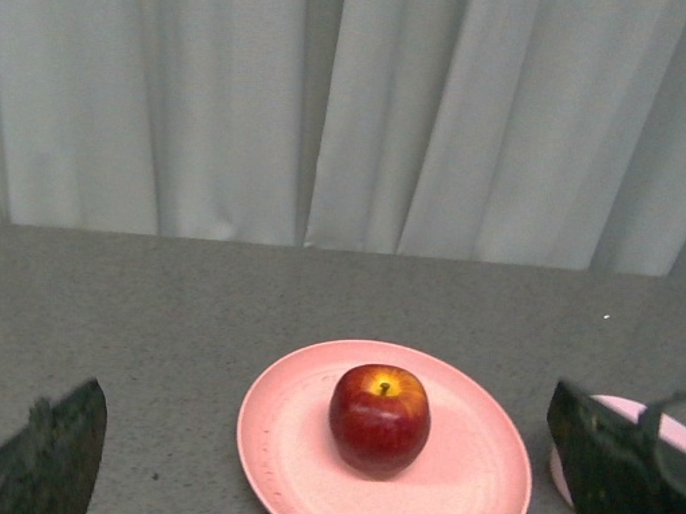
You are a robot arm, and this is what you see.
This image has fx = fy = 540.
Work out whether, in its camera frame, the gripper shifts up or down to point straight at the plate at (300,478). Format: JSON
Answer: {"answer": "down"}
Where do I need to move, side to side and up and down, to be pointing at the apple at (379,419) (cm)? Format: JSON Positive means left and down.
Answer: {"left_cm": -6.7, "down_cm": 20.2}
Along the approach direction, how far is the plate at (300,478) past the fingertips (cm)? Format: JSON
Answer: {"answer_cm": 20.5}
How far forward along the gripper's pointing direction does the apple at (379,419) sit relative to the gripper's fingertips (cm)? Format: JSON
Answer: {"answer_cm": 20.5}
